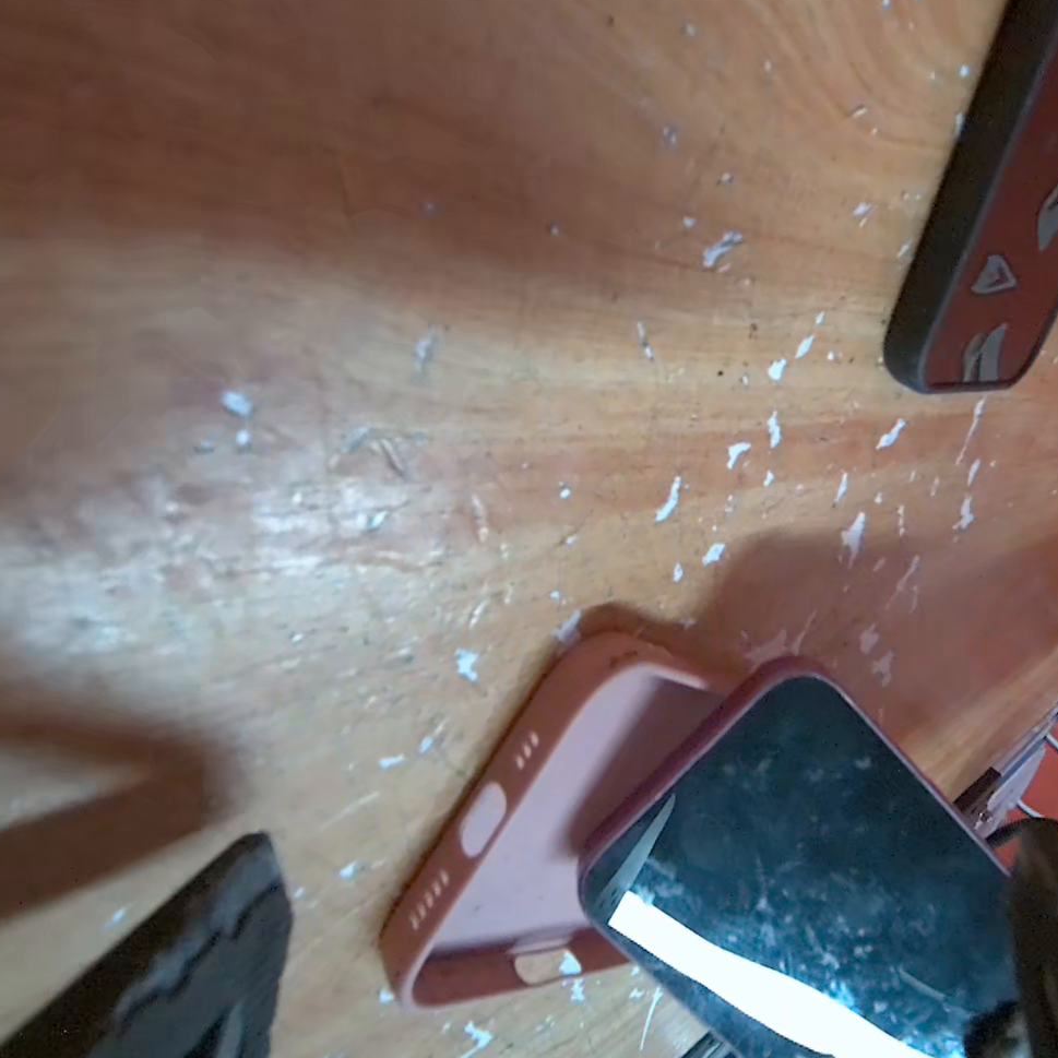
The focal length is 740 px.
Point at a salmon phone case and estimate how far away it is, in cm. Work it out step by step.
Position in the image: (485, 916)
Endpoints: (467, 1001), (683, 659)
Size in the image = √((683 - 467)² + (1001 - 659)²) = 404 px
Real size ≈ 7.9 cm
Depth = focal length · real size / size in the image = 740 · 7.9 / 404 = 14.5 cm
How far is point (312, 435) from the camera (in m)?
0.086
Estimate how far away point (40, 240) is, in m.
0.062
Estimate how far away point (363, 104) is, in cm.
7.5
